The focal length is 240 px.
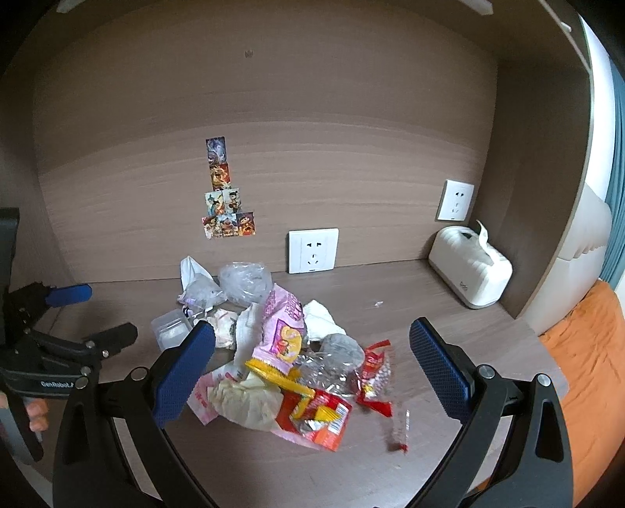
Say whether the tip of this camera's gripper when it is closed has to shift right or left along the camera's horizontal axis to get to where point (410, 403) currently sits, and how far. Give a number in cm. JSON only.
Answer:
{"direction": "right", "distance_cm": 12.1}

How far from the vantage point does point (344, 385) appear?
22.8 centimetres

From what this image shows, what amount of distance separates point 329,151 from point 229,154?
0.479 feet

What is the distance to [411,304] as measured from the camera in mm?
381

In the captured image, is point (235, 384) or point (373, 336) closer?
point (235, 384)

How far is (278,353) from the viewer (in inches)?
8.11

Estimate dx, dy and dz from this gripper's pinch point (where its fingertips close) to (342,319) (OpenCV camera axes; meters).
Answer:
(0.048, 0.056, 0.224)

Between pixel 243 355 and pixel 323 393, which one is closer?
pixel 323 393

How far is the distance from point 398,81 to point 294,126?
0.587 ft

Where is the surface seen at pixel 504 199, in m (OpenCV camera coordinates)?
(0.386, -0.115, 0.351)

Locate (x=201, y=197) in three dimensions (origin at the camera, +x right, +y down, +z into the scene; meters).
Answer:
(-0.165, -0.092, 0.329)

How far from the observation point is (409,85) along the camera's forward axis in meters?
0.280

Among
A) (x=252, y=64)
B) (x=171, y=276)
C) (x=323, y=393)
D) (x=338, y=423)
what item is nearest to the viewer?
(x=338, y=423)

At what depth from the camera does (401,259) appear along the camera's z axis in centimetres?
48.2

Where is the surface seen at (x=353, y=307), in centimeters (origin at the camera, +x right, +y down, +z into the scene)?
(6.9, 7.9, 37.4)

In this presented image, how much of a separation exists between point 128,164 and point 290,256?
12.43 inches

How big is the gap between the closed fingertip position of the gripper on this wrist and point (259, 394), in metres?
0.122

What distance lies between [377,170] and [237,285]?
0.282 meters

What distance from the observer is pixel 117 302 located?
1.086 ft

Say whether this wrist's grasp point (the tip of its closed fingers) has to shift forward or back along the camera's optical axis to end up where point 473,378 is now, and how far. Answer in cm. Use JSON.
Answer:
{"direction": "back", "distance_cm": 6.7}

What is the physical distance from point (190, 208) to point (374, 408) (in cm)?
36.9

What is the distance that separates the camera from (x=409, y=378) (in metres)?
0.267

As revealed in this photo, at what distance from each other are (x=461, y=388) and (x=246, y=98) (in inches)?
13.94

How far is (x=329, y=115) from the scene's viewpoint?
29.7cm

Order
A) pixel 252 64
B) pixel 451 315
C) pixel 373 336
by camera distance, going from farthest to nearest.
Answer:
pixel 451 315
pixel 373 336
pixel 252 64

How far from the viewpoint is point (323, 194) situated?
0.369 m

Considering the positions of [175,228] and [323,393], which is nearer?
[323,393]
